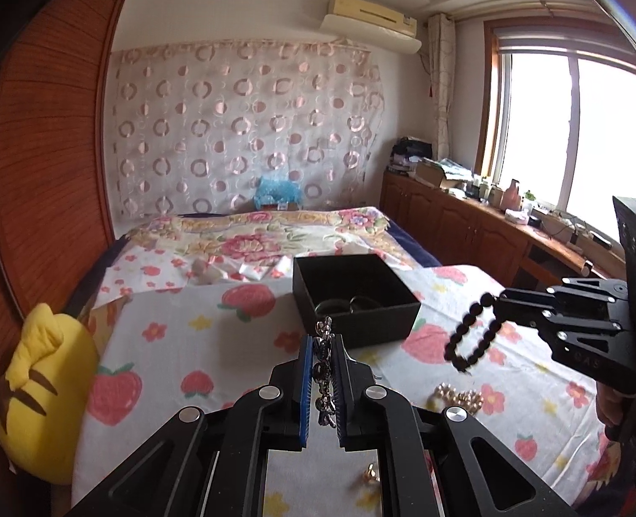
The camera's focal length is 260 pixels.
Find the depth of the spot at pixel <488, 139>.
around 62.2 inches

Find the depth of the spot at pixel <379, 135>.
around 83.9 inches

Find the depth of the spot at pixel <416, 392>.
around 9.2 inches

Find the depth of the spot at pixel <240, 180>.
around 78.4 inches

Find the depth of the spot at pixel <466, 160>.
around 71.5 inches

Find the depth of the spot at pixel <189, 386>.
around 8.5 inches

